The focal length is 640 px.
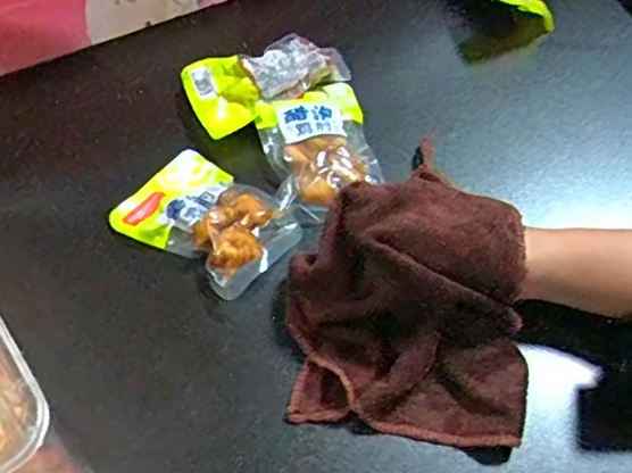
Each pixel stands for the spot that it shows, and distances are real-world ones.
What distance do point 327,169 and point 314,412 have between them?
0.17 m

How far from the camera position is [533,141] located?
1.592ft

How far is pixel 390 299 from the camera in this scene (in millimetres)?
359

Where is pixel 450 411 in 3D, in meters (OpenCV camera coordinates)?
(0.078, 0.101, 0.368)

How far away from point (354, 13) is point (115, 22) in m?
0.23

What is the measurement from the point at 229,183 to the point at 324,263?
11.4 cm

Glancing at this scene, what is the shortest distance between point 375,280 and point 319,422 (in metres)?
0.09

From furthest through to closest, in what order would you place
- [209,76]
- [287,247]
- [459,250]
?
[209,76], [287,247], [459,250]

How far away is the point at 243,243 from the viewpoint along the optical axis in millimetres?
406

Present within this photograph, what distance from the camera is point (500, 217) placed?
36.1cm

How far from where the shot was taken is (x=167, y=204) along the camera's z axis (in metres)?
0.43

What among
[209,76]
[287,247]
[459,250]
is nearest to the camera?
[459,250]

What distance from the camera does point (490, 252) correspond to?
34.8 centimetres

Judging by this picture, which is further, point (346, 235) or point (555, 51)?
point (555, 51)

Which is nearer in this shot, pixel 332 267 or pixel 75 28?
pixel 332 267

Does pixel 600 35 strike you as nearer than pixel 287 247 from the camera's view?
No

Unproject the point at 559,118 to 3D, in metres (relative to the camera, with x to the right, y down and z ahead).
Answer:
(0.187, -0.090, 0.490)

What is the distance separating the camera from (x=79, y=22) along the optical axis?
533 mm

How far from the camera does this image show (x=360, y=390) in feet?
1.20

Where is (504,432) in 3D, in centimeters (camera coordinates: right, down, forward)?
(10.5, 10.9, 35.5)

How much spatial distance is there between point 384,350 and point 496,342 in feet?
0.21

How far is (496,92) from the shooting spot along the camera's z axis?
1.673 ft

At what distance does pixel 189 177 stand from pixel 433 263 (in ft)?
0.67
